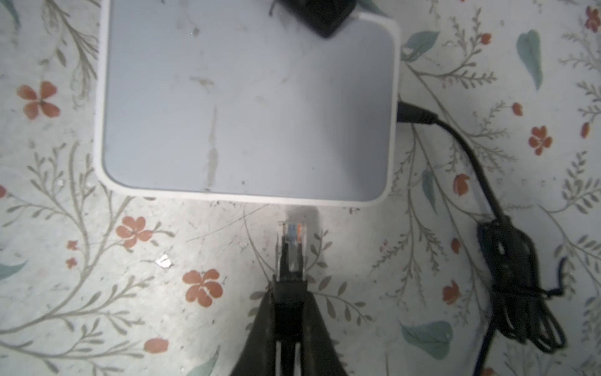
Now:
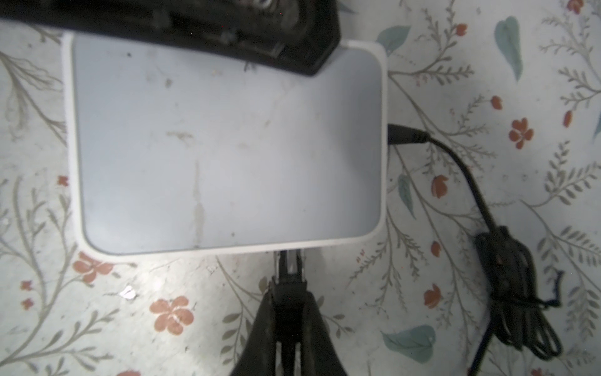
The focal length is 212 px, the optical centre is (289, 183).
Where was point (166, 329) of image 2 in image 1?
[196, 300]
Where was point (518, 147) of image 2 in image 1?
[537, 153]
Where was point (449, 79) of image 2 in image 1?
[473, 83]
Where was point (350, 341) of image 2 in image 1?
[369, 329]
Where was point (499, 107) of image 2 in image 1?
[519, 114]
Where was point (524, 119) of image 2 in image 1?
[543, 127]
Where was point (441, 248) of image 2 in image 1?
[461, 245]
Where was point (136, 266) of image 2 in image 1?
[174, 236]
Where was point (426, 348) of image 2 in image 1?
[443, 345]
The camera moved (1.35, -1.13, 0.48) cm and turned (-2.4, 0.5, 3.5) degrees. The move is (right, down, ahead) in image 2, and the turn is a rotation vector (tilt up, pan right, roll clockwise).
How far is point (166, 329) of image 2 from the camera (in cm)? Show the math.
Same point in image 1: (196, 300)
Lens distortion: small, but non-square pixels can throw off triangulation
Estimated depth ≈ 8.9 cm
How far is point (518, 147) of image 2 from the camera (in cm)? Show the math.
Same point in image 1: (537, 153)
Lens distortion: small
Corrected for the turn = (537, 153) rotated by (2.4, -0.5, -3.5) degrees = (532, 129)
Parallax in y = 129 - 147 = -18 px
Pixels from centre = 129 - 183 = -54 px
Depth = (focal length * move down - pixels from centre * move ahead) / parallax = (212 * (-1.13) - (-54) * 0.48) / (-18) = (-239.56 - (-25.92)) / (-18) = -213.64 / (-18) = 11.9 cm
